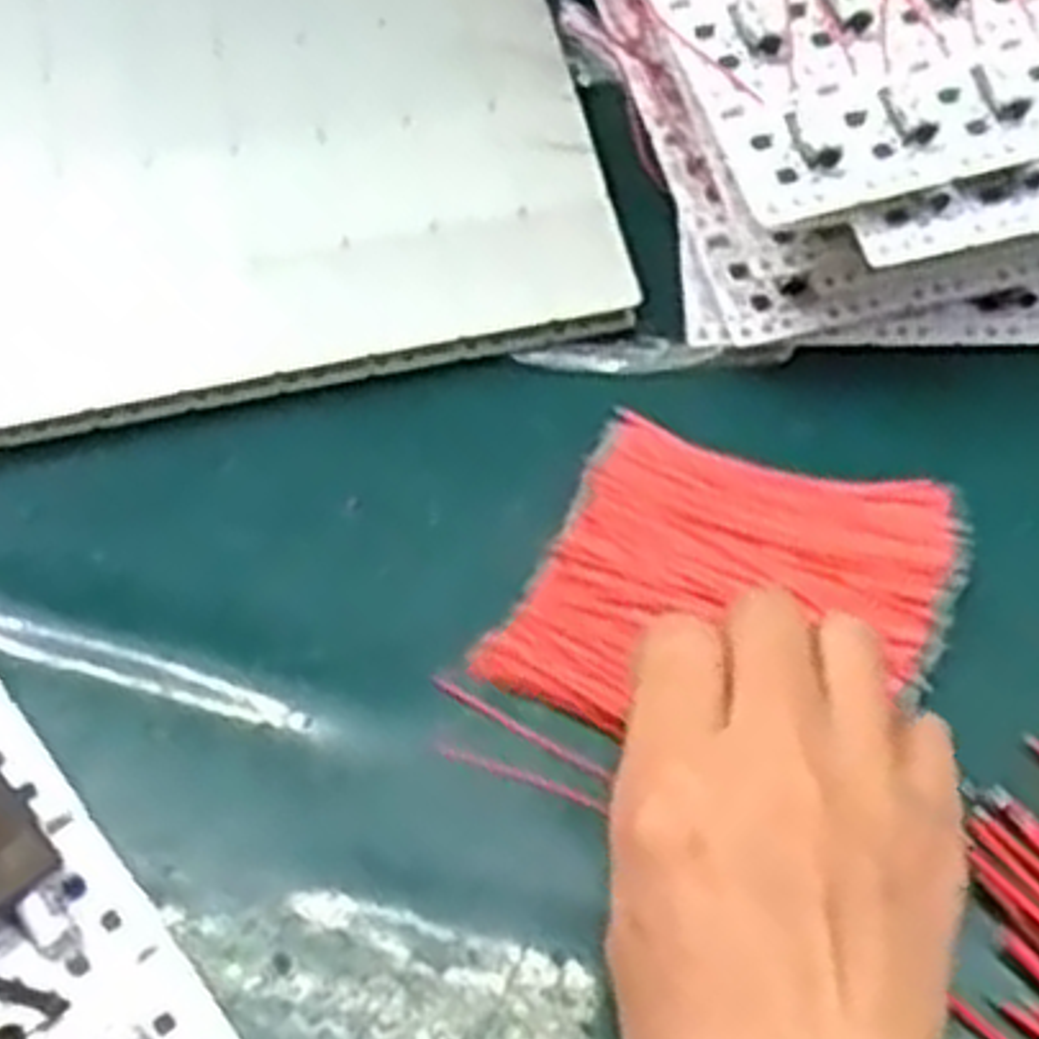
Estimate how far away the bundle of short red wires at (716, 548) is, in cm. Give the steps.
Endpoints: (471, 650), (938, 650)
Physical size ≈ 12.0 cm
Size in the image = 938 - 471 = 467 px
Focal length ≈ 1710 px
Depth = focal length × physical size / size in the image = 1710 × 12.0 / 467 = 43.9 cm
